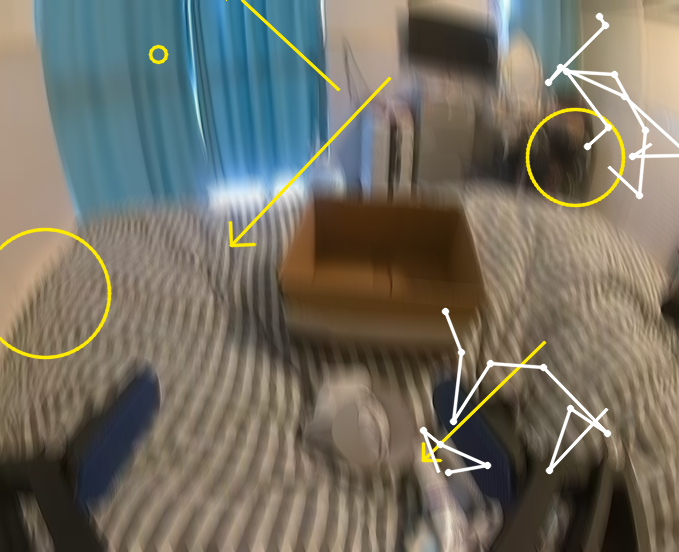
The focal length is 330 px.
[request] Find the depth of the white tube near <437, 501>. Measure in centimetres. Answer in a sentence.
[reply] The z-distance from the camera to the white tube near <437, 501> is 22 centimeters.
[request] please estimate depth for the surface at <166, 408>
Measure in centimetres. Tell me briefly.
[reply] The camera depth at the surface at <166, 408> is 24 centimeters.
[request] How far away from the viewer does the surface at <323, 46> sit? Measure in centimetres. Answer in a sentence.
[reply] From the viewpoint of this photo, the surface at <323, 46> is 188 centimeters away.
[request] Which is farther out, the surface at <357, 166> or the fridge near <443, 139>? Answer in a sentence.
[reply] In this photo, of the surface at <357, 166> and the fridge near <443, 139>, the more distant one is the surface at <357, 166>.
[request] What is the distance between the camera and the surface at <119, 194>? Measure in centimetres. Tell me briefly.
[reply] The depth of the surface at <119, 194> is 106 centimeters.
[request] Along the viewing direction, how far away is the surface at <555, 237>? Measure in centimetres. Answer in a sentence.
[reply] In this image, the depth of the surface at <555, 237> is roughly 47 centimeters.
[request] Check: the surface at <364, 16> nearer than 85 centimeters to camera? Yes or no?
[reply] no
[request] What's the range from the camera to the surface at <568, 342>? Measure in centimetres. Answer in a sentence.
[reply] In this image, the depth of the surface at <568, 342> is roughly 30 centimeters.
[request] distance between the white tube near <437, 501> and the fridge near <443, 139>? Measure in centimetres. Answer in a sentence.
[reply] The real-world distance between the white tube near <437, 501> and the fridge near <443, 139> is approximately 212 centimeters.
